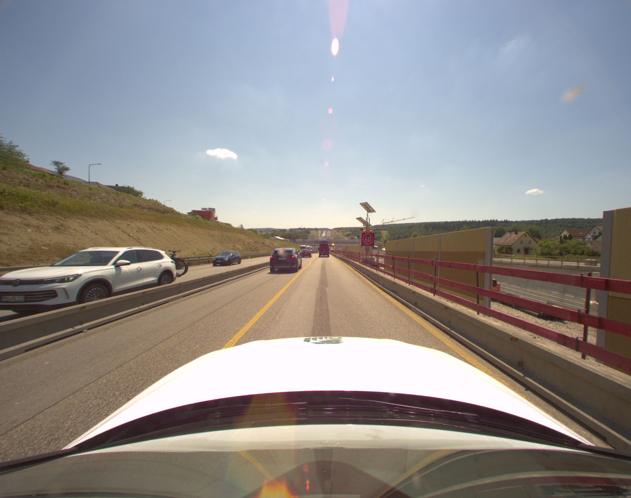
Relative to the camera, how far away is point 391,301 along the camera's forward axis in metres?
6.76

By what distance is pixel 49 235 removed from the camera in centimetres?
1705

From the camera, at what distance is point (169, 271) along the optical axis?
8.83 meters

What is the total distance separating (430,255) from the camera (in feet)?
61.1

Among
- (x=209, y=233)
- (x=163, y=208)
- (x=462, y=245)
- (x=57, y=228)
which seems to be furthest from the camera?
(x=163, y=208)

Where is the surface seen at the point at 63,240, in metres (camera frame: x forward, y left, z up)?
(17.54, 19.07, 0.52)

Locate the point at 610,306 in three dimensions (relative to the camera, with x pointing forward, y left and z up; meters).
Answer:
(6.85, -8.42, -1.69)

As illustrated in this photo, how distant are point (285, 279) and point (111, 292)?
22.1 ft

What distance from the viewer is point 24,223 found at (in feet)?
54.1

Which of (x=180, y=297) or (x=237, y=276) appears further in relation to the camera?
(x=237, y=276)

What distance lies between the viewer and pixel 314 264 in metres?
23.5

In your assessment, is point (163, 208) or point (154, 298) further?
point (163, 208)

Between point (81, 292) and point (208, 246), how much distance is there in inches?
1364

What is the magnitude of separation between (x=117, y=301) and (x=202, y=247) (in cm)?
3390

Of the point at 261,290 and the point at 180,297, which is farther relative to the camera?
the point at 261,290

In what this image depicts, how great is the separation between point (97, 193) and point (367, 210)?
42.5 metres

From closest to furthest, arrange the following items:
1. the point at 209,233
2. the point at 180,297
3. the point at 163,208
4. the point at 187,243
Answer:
the point at 180,297 < the point at 187,243 < the point at 209,233 < the point at 163,208

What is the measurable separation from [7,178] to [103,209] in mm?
11808

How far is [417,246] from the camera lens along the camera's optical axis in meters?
21.1

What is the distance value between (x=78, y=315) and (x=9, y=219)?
2021cm

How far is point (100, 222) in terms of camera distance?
23.6 meters

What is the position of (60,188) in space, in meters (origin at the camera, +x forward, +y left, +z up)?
(32.22, 35.47, 8.00)

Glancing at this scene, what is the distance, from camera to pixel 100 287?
6166 millimetres
